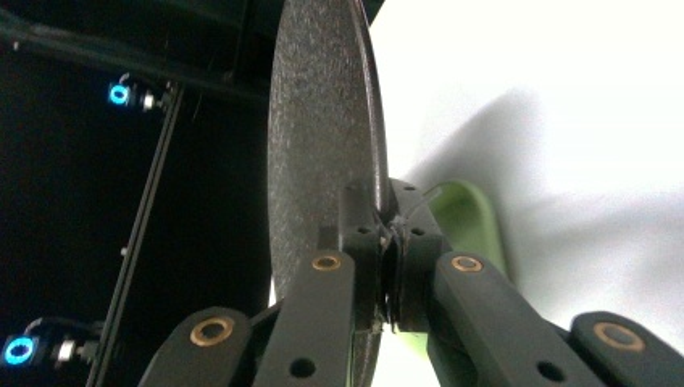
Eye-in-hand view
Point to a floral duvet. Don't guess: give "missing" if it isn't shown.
missing

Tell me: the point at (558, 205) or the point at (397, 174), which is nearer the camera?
In this photo, of the point at (558, 205) and the point at (397, 174), the one closer to the camera is the point at (558, 205).

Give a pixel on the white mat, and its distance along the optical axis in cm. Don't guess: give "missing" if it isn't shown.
(549, 97), 17 cm

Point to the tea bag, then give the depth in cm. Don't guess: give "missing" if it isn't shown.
missing

